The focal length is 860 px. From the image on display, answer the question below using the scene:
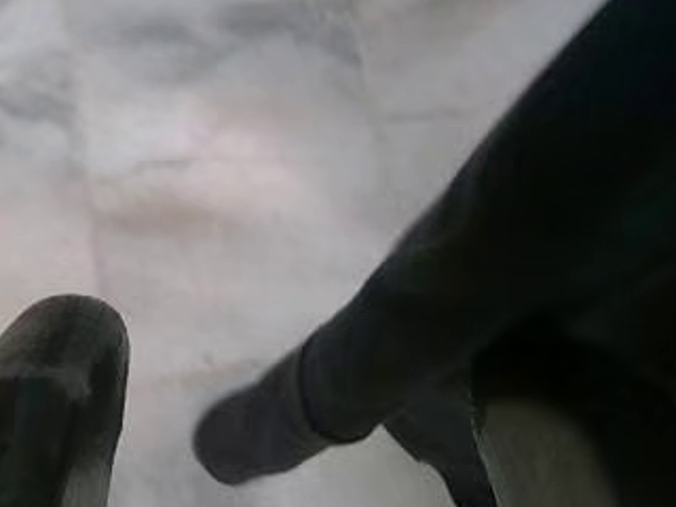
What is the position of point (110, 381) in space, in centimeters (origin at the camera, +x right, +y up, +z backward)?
(-2.2, -1.3, -8.2)

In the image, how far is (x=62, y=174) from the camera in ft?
2.669

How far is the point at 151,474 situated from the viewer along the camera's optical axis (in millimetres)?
724

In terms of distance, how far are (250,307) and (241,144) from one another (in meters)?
0.162

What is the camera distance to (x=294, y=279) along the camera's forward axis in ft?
2.556

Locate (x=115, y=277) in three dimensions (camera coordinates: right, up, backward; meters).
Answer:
(-0.207, -0.024, -0.779)

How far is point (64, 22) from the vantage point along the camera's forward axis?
0.867 meters

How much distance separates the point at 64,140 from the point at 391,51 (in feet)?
1.090

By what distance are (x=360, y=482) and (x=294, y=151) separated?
1.015 ft

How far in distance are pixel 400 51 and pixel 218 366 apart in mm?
354

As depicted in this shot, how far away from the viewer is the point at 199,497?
2.359ft

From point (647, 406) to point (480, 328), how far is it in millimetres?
20

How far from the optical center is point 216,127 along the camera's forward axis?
2.715 ft

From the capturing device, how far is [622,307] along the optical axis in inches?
3.63

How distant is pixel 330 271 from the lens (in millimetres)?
782

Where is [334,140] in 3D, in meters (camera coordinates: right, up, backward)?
(-0.005, 0.106, -0.824)

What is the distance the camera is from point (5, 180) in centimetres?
81.2
